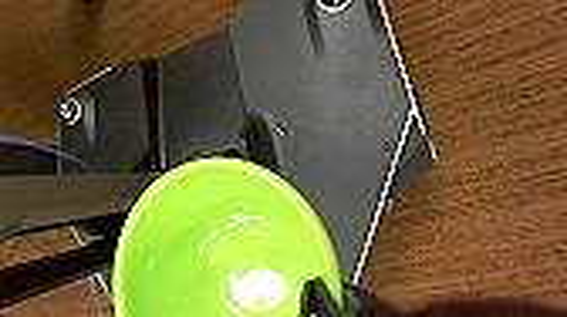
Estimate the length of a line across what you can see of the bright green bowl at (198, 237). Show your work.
True size ≈ 9.4 cm
Opposite edges: (123, 237), (325, 237)
Apparent size = 325 - 123 = 202 px
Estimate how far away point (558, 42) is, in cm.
53.1
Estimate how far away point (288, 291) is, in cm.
15.9
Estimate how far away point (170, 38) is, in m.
0.826
